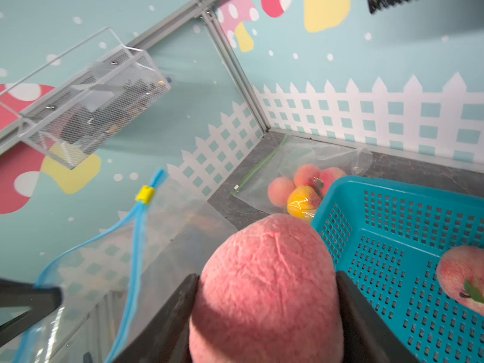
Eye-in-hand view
> Which half of the picture would contain the green leaf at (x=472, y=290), left or right, after a flip that keeps the top and bottom edges where they are?
left
> If things can only be pushed leftward in the camera's view, which of the green leaf or the pink-red peach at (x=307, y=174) should be pushed to widen the gap between them?
the pink-red peach
> Lowering the maximum range of a depth filter until one of the pink-red peach or the green leaf is dropped, which goes first?
the pink-red peach
> Imagine walking toward the camera from a point far beyond both objects along its line of sight. Which would you reach first, the green leaf or the pink-red peach?
the pink-red peach
> In a list sorted by decreasing x-coordinate, would an object exactly at the image centre come after or before the teal basket at (x=387, y=226)?
after
> If objects in the photo were listed from top to bottom, which of the green leaf or the pink-red peach would come later?
the green leaf
